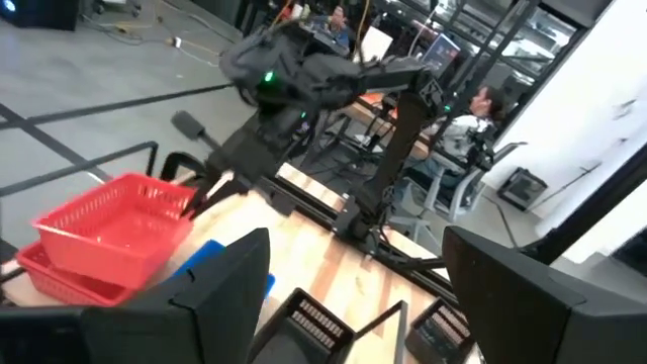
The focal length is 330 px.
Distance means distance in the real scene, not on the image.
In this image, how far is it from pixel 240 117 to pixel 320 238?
2.56m

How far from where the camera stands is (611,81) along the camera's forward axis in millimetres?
3763

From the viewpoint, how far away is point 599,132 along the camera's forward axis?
391.0 cm

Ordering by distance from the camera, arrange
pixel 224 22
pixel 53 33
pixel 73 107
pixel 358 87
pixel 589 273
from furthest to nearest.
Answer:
pixel 224 22 → pixel 589 273 → pixel 53 33 → pixel 73 107 → pixel 358 87

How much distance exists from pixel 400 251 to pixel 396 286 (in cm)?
11.1

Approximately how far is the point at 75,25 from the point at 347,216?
3393mm

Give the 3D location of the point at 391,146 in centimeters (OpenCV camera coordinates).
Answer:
(13.8, -8.3, 69.5)

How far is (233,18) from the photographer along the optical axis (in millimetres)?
5152

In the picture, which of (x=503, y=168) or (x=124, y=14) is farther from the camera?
(x=503, y=168)

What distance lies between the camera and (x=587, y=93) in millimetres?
3885

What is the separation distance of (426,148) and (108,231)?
72.86 inches

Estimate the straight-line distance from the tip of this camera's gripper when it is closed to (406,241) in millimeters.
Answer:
886

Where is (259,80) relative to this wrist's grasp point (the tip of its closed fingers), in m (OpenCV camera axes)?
(-0.083, -0.133, 0.245)

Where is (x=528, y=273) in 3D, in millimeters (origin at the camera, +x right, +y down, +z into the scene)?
(44, 19, 71)

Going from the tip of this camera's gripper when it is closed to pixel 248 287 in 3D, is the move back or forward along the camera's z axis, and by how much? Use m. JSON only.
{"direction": "back", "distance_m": 0.028}

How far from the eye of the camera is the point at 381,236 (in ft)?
2.84

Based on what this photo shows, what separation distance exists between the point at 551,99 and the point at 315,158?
3.30 meters

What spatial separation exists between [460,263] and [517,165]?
16.526 ft

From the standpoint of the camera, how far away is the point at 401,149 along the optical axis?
0.68m

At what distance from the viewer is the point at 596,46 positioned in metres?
3.79

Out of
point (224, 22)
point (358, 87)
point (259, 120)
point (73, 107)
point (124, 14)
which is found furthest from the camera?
point (224, 22)

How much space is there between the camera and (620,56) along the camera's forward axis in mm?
3691

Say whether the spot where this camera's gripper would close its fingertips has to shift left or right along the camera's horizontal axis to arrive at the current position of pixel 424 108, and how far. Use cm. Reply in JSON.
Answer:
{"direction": "right", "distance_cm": 16.8}

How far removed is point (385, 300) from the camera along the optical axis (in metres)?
0.71

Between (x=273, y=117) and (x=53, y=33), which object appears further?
(x=53, y=33)

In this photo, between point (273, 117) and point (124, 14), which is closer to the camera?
point (273, 117)

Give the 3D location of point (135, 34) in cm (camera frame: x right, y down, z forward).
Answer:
(-201.7, -158.9, 342.7)
